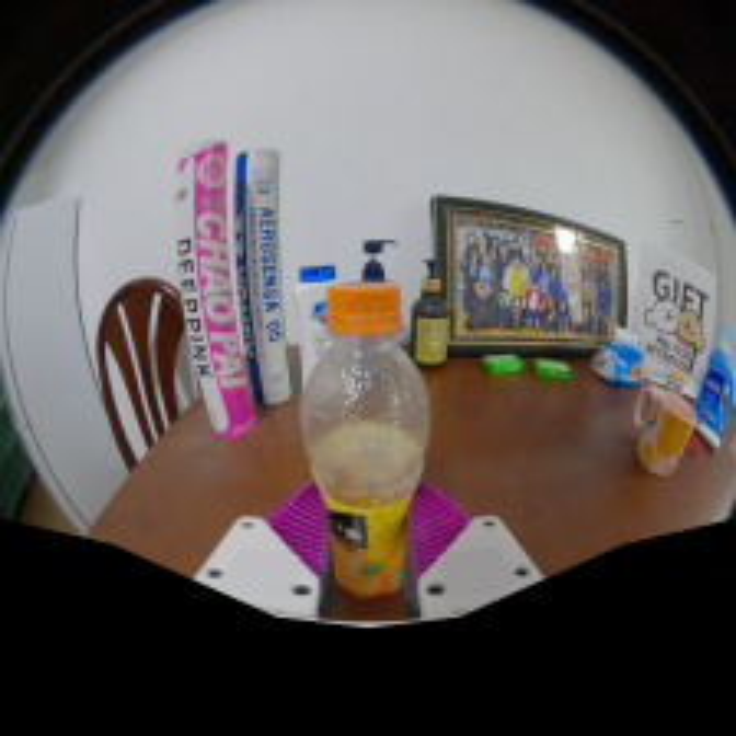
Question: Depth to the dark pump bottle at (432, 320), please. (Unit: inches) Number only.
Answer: 20.2

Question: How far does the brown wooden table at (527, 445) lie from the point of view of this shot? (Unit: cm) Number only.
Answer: 33.3

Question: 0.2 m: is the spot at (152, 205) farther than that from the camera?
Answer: Yes

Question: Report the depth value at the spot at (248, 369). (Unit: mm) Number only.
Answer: 419

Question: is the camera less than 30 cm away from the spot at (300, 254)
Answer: No

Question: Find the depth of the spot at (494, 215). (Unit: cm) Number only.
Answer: 53.8

